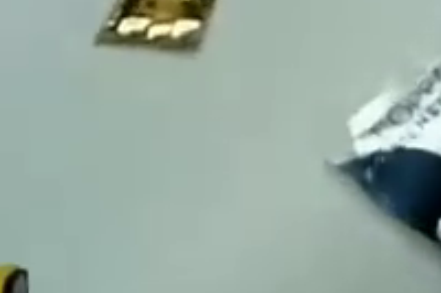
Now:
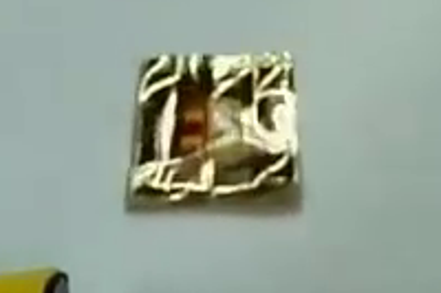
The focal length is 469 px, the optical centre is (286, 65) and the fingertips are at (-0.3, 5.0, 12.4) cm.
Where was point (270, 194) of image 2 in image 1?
[184, 44]
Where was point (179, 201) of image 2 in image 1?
[128, 42]
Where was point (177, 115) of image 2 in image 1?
out of view
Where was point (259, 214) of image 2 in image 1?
[174, 54]
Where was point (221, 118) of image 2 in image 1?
[169, 1]
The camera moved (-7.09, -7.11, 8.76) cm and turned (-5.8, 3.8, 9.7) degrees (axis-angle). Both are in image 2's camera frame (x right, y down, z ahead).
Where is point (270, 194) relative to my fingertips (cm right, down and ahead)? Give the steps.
In image 1: (184, 44)
Lens distortion: small
With the camera's turn undone = (184, 44) rotated by (5.8, -3.8, -9.7) degrees = (144, 16)
Disparity in y = 16 − 194 = -178 px
Pixels from centre = 16 − 65 = -49 px
Depth = (focal length × move down − pixels from centre × move ahead) ÷ disparity = (469 × (-7.11) − (-49) × 8.76) ÷ (-178) = (-3334.59 − (-429.24)) ÷ (-178) = -2905.35 ÷ (-178) = 16.3 cm
Right of the camera = (x − centre x) × depth ÷ focal length = (270 − 286) × 16.3 ÷ 469 = -0.6 cm
Down from the camera = (y − centre y) × depth ÷ focal length = (194 − 65) × 16.3 ÷ 469 = 4.5 cm
From the fingertips = (right, down, depth) − fingertips = (-0.6, 4.5, 16.3) − (-0.3, 5.0, 12.4) = (-0.3, -0.5, 3.9) cm
Between the fingers? no
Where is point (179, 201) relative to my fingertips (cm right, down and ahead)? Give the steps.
In image 1: (128, 42)
Lens distortion: small
With the camera's turn undone = (128, 42) rotated by (5.8, -3.8, -9.7) degrees = (86, 24)
Disparity in y = 24 − 201 = -177 px
Pixels from centre = 24 − 65 = -41 px
Depth = (focal length × move down − pixels from centre × move ahead) ÷ disparity = (469 × (-7.11) − (-41) × 8.76) ÷ (-177) = (-3334.59 − (-359.16)) ÷ (-177) = -2975.43 ÷ (-177) = 16.8 cm
Right of the camera ≈ -4.0 cm
Down from the camera ≈ 5.1 cm
From the fingertips = (right, down, depth) − fingertips = (-4.0, 5.1, 16.8) − (-0.3, 5.0, 12.4) = (-3.7, 0.1, 4.4) cm
Between the fingers? no
